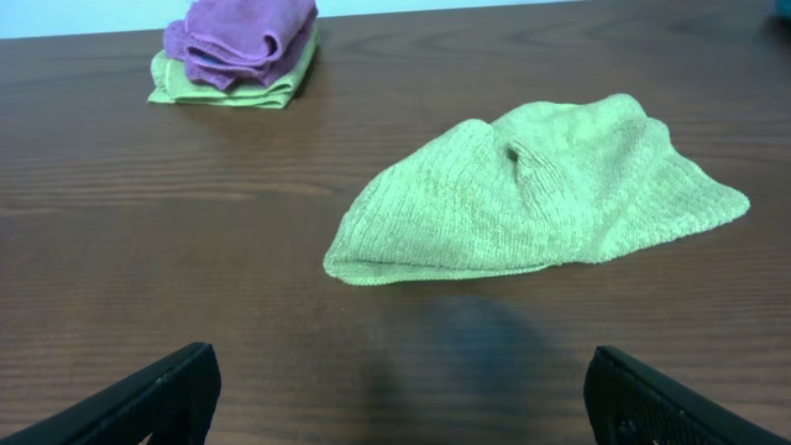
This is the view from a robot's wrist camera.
which way does the purple cloth @ x=249, y=29 need to move to get to the green cloth @ x=559, y=186? left or right?
1) left
2) right
2)
Does the green cloth @ x=559, y=186 need to move down or up in the image so that it reaches the purple cloth @ x=249, y=29?
1) up
2) down
1)
Does pushing the gripper 30cm ahead make its fingertips overshoot the green cloth @ x=559, y=186?
1) No
2) Yes
2)
